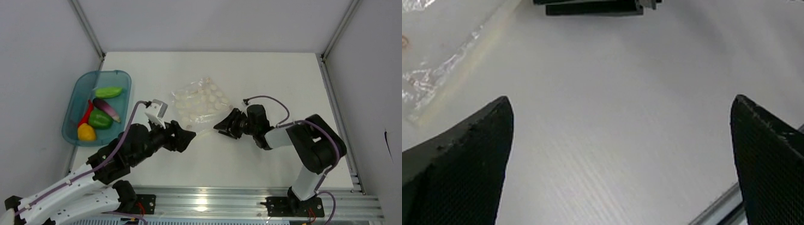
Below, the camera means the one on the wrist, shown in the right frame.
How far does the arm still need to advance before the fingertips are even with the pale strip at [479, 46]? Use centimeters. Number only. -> 16.6
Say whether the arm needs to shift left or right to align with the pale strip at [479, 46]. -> left
